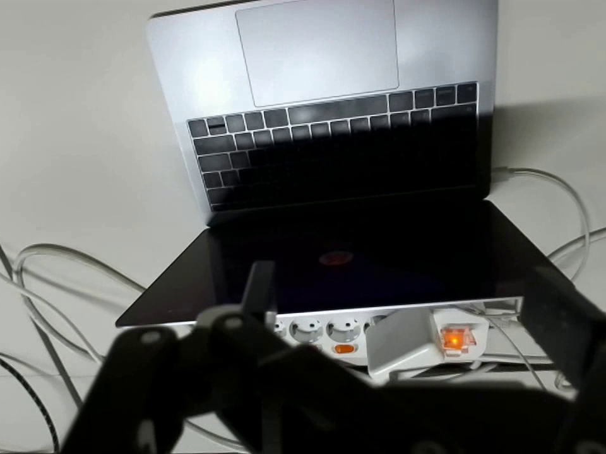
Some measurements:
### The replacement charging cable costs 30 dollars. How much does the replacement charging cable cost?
30 dollars

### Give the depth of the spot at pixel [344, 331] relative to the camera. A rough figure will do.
21 inches

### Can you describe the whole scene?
An open silver laptop with a black keyboard lies on a pale surface, appearing upside down from the camera's view. Below its dark screen are white power sockets and a white plug with a glowing orange light, with cables running along both sides. Dark, blurry gripper parts fill the bottom of the view.

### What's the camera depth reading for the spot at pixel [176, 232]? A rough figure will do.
21 inches

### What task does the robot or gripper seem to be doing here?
It seems to be reaching toward an open laptop and the power sockets beside it, though the exact task isn't clear.

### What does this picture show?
It shows an open laptop on a pale surface with white power sockets, plugs and cables near it, and dark gripper parts in the foreground.

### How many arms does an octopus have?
Eight

